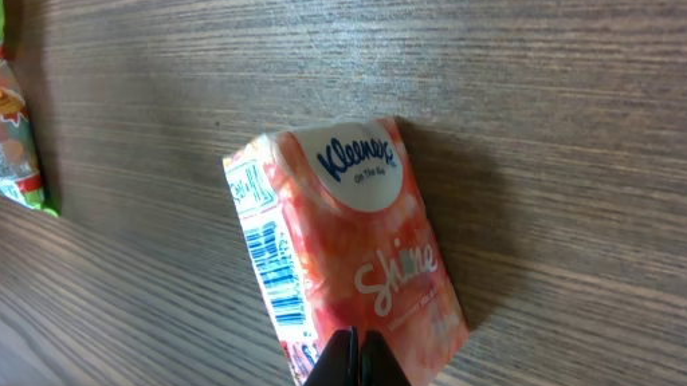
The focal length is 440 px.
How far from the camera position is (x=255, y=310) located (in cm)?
19.3

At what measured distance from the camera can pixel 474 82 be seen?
4.75 inches

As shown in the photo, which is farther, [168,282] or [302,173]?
[168,282]

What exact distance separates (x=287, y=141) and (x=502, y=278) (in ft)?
0.244

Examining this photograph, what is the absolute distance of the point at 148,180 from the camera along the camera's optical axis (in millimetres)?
221

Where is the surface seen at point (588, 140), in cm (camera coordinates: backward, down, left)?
(-10.7, -1.3, -6.2)

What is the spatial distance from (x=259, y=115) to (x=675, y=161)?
133 mm

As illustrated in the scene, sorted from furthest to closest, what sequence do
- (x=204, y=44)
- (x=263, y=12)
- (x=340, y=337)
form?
1. (x=204, y=44)
2. (x=263, y=12)
3. (x=340, y=337)

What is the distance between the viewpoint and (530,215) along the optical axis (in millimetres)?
119

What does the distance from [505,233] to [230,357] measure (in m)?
0.149

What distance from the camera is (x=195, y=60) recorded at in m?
0.184

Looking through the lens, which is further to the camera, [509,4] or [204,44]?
[204,44]

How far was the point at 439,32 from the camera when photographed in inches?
4.86

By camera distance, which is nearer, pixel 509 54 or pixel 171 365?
pixel 509 54

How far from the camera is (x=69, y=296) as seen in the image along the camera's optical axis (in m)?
0.303

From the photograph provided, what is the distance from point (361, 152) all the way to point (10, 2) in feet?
0.910

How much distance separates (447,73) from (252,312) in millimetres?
132

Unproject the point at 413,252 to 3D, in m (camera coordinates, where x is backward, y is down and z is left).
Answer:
(-0.122, 0.017, -0.020)

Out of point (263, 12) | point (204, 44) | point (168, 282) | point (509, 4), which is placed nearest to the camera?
point (509, 4)

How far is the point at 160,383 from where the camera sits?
10.03 inches

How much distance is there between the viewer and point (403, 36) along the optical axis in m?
0.130

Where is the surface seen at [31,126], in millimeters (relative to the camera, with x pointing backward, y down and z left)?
(-284, -43, 200)

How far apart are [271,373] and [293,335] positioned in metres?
0.104
